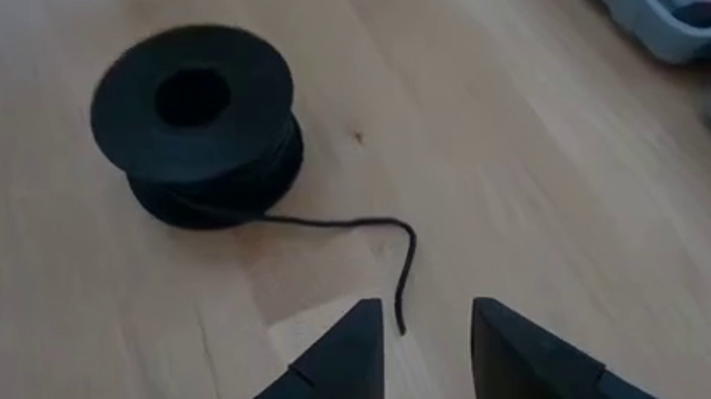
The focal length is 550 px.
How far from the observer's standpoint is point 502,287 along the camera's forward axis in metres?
0.184

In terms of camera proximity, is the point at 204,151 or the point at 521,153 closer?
the point at 204,151

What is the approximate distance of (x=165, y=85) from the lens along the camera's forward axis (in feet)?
0.616

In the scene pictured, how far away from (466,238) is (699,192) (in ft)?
0.300

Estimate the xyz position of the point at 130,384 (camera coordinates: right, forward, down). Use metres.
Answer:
(-0.069, 0.169, 0.057)

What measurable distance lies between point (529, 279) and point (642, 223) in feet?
0.161

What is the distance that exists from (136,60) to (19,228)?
0.243 feet

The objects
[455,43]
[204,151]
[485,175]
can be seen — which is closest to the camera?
[204,151]

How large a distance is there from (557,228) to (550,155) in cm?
3.2

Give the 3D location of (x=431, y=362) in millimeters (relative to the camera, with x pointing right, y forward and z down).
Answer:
(24, 171, 52)

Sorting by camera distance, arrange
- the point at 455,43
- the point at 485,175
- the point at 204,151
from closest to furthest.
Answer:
the point at 204,151 < the point at 485,175 < the point at 455,43

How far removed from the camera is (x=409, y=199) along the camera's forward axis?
0.203 meters

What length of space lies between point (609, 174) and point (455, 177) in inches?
2.33

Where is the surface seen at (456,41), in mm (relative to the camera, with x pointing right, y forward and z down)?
(45, 244, -69)

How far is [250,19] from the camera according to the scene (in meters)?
0.253

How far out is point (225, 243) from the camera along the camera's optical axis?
7.69 inches

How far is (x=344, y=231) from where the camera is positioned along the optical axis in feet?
0.645

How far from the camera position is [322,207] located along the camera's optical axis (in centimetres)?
20.2

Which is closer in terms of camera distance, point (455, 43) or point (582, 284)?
point (582, 284)

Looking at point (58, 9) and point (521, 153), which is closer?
point (521, 153)

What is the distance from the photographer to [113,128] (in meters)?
0.178

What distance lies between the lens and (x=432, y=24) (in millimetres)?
249

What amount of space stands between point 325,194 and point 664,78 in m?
0.152
